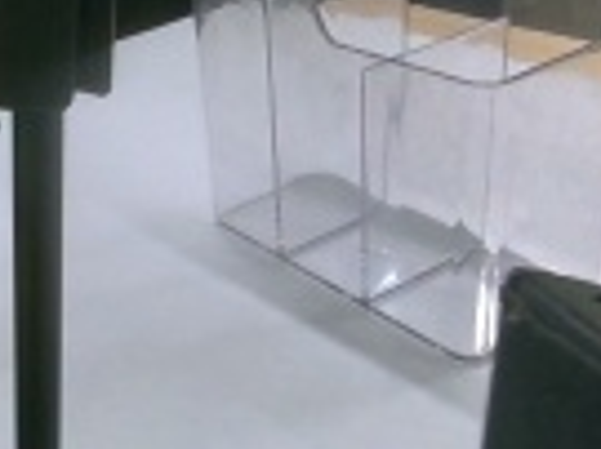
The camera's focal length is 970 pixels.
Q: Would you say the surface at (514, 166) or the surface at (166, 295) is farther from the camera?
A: That would be the surface at (166, 295).
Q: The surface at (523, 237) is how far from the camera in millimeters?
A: 282mm, roughly.
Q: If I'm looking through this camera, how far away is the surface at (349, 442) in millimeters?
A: 259mm.
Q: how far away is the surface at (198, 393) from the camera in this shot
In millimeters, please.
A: Maybe 277mm.
